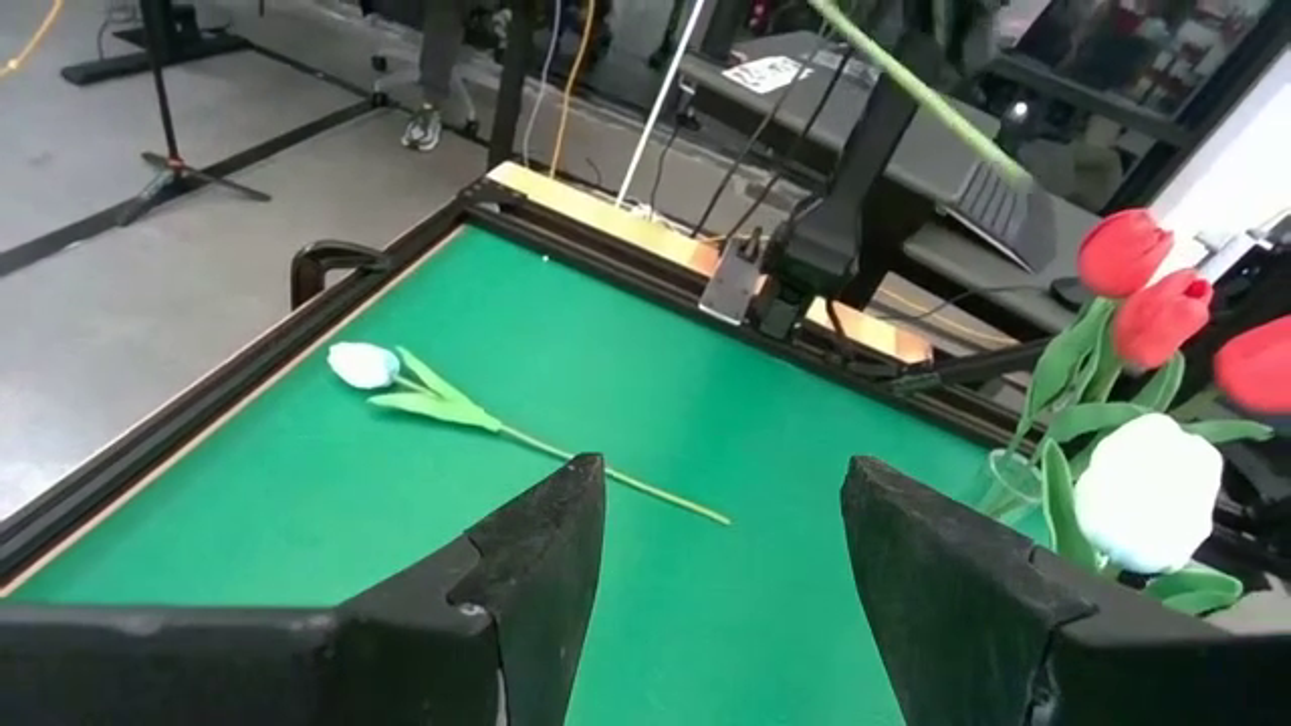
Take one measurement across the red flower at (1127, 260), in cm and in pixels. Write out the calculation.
Physical size ≈ 3.6 cm
Opposite edges: (1093, 229), (1148, 279)
Size in the image = √((1148 − 1093)² + (279 − 229)²) = 74 px
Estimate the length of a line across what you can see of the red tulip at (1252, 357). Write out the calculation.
Physical size ≈ 3.8 cm
Opposite edges: (1252, 329), (1252, 410)
Size in the image = 410 − 329 = 81 px
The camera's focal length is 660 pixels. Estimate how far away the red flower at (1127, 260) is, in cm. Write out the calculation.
Depth = focal length × physical size / size in the image = 660 × 3.6 / 74 = 32.1 cm
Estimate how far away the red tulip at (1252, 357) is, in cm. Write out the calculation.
Depth = focal length × physical size / size in the image = 660 × 3.8 / 81 = 31.0 cm
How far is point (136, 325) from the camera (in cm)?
154.3
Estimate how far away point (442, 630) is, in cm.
5.6
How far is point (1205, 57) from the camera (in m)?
2.829
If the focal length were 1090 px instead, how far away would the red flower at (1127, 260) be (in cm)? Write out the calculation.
Depth = focal length × physical size / size in the image = 1090 × 3.6 / 74 = 53.0 cm
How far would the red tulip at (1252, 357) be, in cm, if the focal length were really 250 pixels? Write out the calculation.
Depth = focal length × physical size / size in the image = 250 × 3.8 / 81 = 11.7 cm
